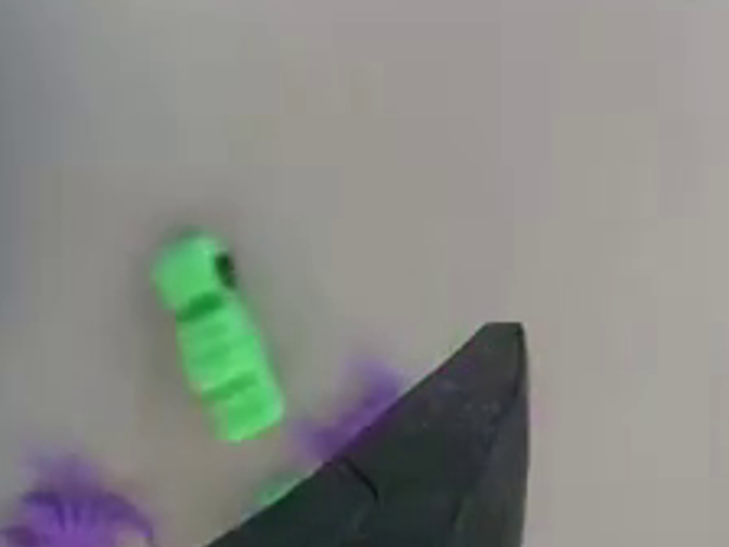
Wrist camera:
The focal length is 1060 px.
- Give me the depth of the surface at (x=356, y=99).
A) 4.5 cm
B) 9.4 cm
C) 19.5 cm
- C
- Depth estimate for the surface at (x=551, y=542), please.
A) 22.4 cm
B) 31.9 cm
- A
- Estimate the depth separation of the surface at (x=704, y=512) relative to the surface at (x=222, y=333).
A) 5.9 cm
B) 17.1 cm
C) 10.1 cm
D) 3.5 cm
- D
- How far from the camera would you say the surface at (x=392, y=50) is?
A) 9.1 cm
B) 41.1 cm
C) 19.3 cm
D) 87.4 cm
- C
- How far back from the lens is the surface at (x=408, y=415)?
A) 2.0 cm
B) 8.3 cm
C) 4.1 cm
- B
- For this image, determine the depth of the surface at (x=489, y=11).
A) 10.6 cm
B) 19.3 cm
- B
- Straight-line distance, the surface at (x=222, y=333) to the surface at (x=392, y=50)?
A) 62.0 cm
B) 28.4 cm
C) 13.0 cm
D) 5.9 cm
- D
